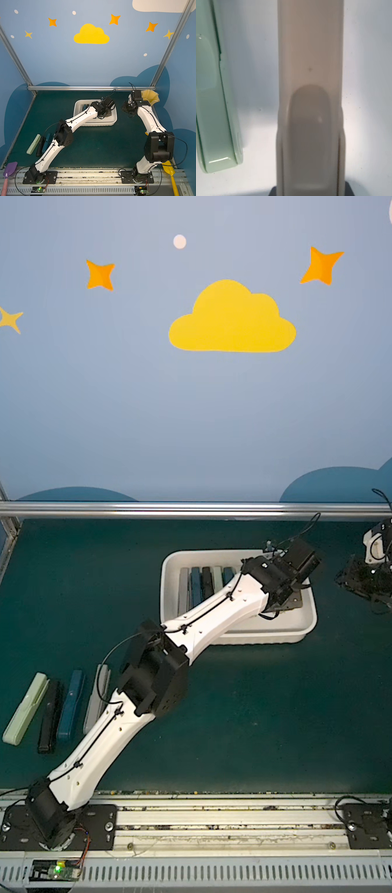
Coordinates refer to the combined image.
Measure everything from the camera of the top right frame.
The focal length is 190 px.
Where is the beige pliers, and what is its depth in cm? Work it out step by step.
Pixel: (310, 30)
Endpoints: (279, 74), (342, 74)
Size in pixels = 342 - 279 = 63 px
Real size ~ 2.0 cm
Depth = focal length * real size / size in pixels = 190 * 2.0 / 63 = 6.0 cm
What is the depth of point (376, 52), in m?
0.147
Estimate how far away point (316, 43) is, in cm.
6.0
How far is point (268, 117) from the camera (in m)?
0.167
